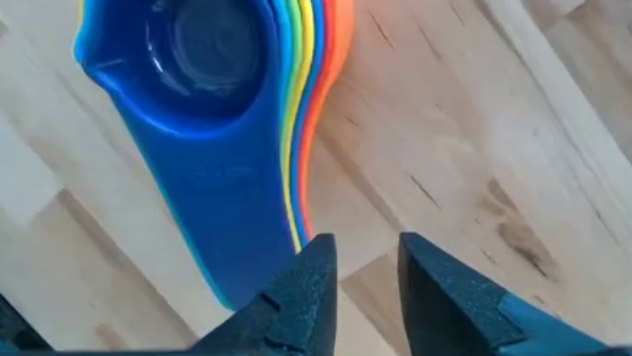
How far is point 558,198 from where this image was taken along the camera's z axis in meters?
0.188

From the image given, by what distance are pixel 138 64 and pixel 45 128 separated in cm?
12.7

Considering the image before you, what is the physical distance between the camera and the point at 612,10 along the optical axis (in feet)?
0.530

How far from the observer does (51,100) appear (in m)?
0.229

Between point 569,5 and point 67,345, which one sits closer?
point 569,5

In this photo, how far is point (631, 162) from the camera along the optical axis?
17.7 cm

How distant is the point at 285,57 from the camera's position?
0.409 feet

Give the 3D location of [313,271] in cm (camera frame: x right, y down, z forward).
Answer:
(0.0, 1.6, 8.3)

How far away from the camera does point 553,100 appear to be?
176 millimetres

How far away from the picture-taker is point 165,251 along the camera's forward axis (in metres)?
0.244

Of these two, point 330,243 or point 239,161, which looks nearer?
point 330,243

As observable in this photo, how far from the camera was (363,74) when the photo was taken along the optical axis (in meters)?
0.190

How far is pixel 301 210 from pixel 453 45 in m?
0.088

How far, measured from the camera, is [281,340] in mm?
61

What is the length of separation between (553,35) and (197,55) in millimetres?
127

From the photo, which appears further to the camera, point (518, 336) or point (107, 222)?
point (107, 222)

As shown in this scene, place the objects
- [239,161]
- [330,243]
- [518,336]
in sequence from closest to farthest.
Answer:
[518,336] < [330,243] < [239,161]

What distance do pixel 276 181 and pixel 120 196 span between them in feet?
0.441

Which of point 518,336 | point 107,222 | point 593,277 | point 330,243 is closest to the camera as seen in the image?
point 518,336

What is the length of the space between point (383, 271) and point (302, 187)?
0.087 metres

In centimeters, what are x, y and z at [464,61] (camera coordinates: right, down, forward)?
(5.7, -4.5, 17.9)

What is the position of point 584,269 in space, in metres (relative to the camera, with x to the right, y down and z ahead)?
(0.114, 0.039, 0.195)

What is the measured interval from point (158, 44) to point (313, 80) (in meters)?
0.048
